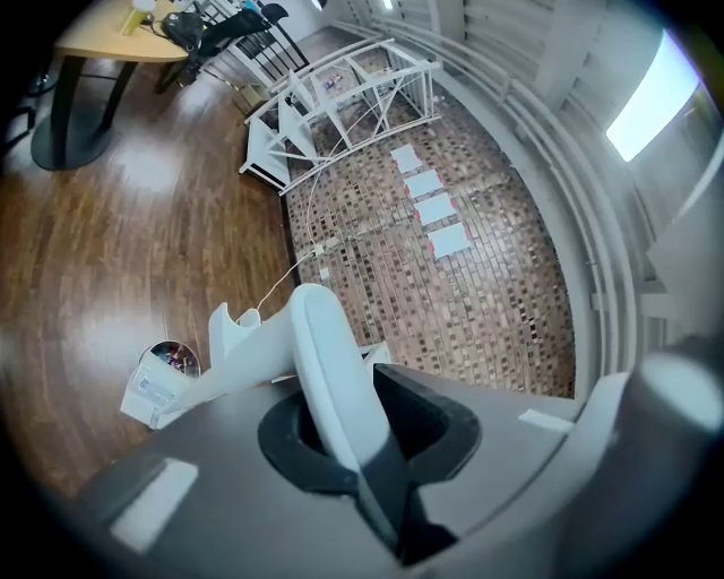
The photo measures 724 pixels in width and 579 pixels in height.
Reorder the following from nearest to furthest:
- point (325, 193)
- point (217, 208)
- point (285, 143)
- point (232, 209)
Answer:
1. point (217, 208)
2. point (232, 209)
3. point (325, 193)
4. point (285, 143)

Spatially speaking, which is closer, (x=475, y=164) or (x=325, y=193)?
(x=475, y=164)

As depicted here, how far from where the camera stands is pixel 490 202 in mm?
1133

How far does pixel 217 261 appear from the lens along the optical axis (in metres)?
0.96

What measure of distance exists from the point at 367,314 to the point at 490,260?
108.0 cm

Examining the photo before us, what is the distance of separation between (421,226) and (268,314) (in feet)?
4.67

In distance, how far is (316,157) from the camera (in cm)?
148.8

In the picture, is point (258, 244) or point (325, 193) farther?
point (325, 193)

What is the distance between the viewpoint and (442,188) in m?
1.26

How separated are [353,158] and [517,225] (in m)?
1.64

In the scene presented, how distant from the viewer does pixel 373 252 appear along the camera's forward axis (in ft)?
4.70

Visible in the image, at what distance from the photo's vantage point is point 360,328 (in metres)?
1.45

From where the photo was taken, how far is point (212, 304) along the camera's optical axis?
85.4 centimetres

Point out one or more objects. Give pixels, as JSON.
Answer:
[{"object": "small round trash can", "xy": [170, 360]}, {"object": "dustpan", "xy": [234, 348]}]

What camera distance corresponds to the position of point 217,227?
1.00m

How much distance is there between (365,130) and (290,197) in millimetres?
1147

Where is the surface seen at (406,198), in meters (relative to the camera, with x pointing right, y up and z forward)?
(0.361, 0.733, 1.358)

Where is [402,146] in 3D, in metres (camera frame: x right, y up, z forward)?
(0.365, 1.336, 1.381)
